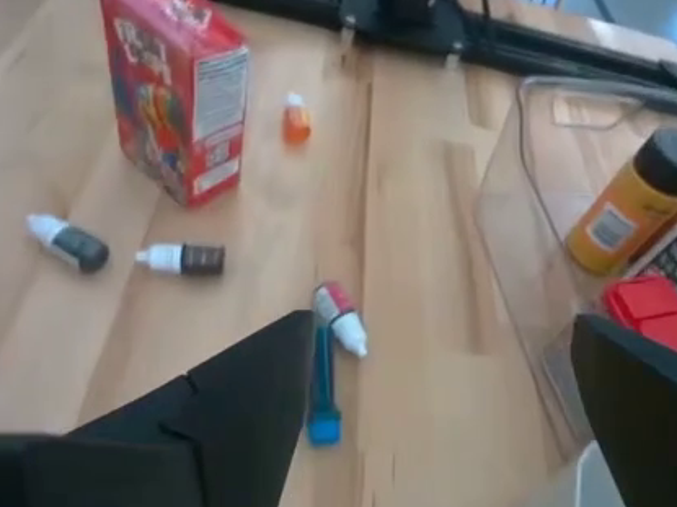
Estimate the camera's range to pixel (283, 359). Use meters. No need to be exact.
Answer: Estimated at 0.09 meters.
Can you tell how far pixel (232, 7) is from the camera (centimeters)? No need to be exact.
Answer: 51 centimeters or so.
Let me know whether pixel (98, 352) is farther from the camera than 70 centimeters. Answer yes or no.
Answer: No
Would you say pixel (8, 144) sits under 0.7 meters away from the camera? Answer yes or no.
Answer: Yes
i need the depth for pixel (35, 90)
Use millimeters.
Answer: Approximately 401 millimeters.
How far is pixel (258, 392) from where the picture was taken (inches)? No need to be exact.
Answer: 3 inches.
